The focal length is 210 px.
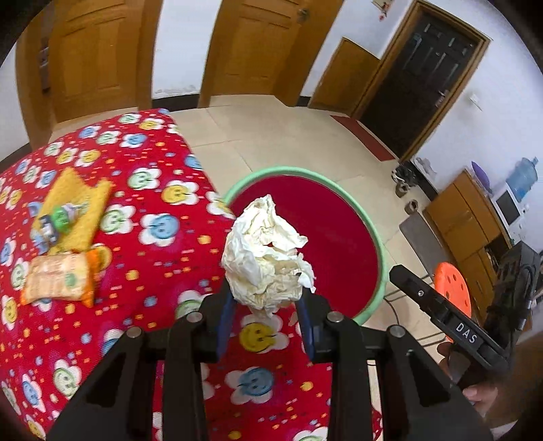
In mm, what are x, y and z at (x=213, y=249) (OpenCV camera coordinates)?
(-49, 22, 180)

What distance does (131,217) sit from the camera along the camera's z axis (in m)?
0.17

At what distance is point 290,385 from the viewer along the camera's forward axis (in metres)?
0.13

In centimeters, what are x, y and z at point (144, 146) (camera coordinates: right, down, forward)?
(-16.6, -10.4, 22.8)

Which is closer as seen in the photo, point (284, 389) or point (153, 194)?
point (284, 389)

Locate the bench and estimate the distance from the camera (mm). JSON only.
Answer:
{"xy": [153, 271], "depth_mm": 152}

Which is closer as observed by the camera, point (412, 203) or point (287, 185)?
point (287, 185)

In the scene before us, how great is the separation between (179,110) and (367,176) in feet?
4.91

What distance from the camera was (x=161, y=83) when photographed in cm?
99.0

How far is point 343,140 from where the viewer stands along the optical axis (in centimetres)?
169.8

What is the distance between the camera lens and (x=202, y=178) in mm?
226

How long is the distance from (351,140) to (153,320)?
2.05 m

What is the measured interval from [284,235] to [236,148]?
116.6cm

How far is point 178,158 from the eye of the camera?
23.2 cm

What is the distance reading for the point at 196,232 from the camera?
18.4 cm

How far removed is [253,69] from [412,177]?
1.79 metres

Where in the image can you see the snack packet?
(58, 280)

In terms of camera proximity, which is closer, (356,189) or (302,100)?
(356,189)

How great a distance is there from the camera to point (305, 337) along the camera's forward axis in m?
0.08
